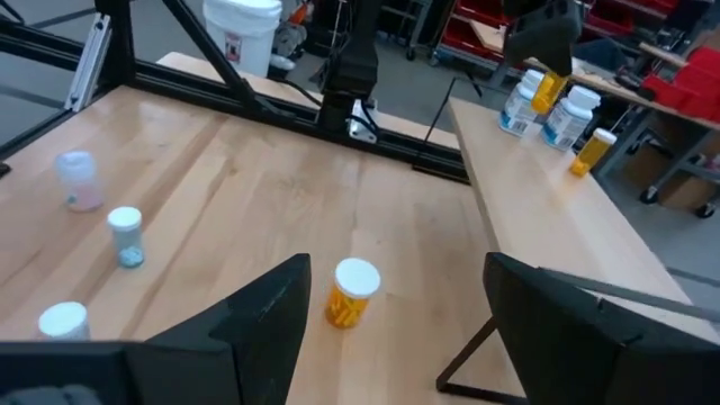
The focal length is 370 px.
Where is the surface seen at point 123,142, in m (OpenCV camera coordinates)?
(-0.330, -0.086, 0.499)

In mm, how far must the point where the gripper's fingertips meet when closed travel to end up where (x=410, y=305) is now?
334

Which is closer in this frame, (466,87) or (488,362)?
(488,362)

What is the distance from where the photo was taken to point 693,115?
2.395m

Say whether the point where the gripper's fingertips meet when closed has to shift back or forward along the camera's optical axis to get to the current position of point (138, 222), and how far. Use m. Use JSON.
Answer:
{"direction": "forward", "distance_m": 0.226}

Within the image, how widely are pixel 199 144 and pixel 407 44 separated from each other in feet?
14.174

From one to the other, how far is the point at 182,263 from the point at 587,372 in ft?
1.289

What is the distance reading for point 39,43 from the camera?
24.20 inches

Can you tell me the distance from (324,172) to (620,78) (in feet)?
9.464

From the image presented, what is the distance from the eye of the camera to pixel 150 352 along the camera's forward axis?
0.127 feet

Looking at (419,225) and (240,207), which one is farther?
(419,225)

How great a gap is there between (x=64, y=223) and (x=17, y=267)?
0.201 feet

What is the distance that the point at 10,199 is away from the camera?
1.247ft

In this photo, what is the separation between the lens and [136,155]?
48.5cm

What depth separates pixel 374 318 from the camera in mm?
397

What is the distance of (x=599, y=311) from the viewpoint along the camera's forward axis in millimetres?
68

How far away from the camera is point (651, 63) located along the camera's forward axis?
3282 millimetres

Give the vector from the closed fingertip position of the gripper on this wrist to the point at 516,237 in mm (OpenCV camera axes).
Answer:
(132, 12, 222)

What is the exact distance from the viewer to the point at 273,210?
483mm

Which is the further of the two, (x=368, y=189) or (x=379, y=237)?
(x=368, y=189)

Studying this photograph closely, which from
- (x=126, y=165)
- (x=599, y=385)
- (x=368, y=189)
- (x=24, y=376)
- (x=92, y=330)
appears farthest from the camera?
(x=368, y=189)

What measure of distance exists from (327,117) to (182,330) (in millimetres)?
604

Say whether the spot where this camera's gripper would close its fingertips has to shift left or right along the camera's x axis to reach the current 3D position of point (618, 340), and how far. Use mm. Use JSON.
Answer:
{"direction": "right", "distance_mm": 31}

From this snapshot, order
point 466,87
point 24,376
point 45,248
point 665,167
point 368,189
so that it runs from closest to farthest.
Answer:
point 24,376 < point 45,248 < point 368,189 < point 665,167 < point 466,87

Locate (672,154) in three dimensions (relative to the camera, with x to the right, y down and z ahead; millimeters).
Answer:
(2544, -408, 2940)

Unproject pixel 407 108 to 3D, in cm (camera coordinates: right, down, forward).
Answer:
(39.4, -81.5, 308.7)

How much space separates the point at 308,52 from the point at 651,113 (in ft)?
9.349
